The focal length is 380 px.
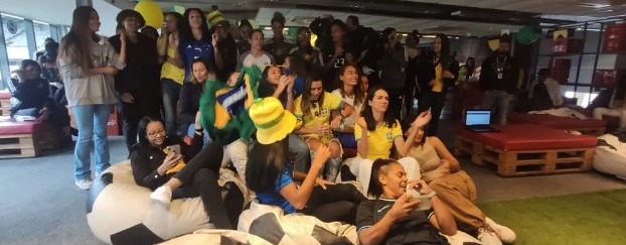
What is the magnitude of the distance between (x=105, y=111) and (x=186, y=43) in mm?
904

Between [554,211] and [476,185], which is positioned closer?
[554,211]

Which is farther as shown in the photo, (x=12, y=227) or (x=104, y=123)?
(x=104, y=123)

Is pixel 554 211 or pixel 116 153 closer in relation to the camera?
pixel 554 211

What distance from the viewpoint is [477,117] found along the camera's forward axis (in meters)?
4.31

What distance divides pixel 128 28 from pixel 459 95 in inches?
251

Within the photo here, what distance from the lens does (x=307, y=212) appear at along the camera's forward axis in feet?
7.40

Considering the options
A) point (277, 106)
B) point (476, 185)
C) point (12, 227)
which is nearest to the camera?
point (277, 106)

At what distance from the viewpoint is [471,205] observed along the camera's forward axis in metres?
2.46

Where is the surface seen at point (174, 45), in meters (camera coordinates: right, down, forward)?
(-1.26, -0.70, 3.42)

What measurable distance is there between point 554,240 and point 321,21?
127 inches

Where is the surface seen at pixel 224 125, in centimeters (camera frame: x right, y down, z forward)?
(-64, 2, 274)

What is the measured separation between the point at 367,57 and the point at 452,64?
1952 millimetres

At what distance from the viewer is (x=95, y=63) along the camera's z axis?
3078 millimetres

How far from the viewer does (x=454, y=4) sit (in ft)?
20.6

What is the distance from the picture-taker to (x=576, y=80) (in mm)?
7352

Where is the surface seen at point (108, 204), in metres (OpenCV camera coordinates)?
(-1.22, 0.49, 2.24)

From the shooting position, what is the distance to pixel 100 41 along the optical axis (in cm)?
318

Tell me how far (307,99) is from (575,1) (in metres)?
4.67

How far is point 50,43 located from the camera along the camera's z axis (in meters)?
5.15

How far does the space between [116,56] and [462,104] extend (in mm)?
6537

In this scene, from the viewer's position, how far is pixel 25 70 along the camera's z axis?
15.2 ft

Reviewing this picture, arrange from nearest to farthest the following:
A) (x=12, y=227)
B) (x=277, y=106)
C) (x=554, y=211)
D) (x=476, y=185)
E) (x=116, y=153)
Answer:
1. (x=277, y=106)
2. (x=12, y=227)
3. (x=554, y=211)
4. (x=476, y=185)
5. (x=116, y=153)
